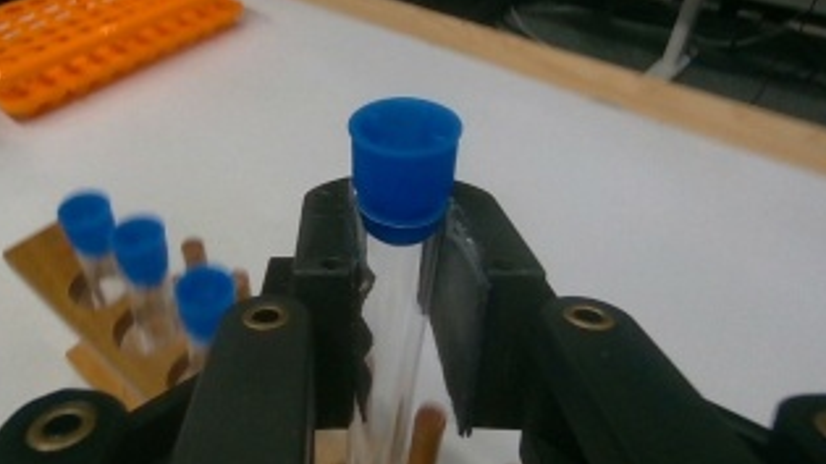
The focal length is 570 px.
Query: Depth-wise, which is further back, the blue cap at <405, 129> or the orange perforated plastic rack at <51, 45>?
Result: orange perforated plastic rack
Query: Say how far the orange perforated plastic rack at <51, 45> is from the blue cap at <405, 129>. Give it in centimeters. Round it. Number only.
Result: 45
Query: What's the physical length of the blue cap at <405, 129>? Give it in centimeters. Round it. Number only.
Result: 2
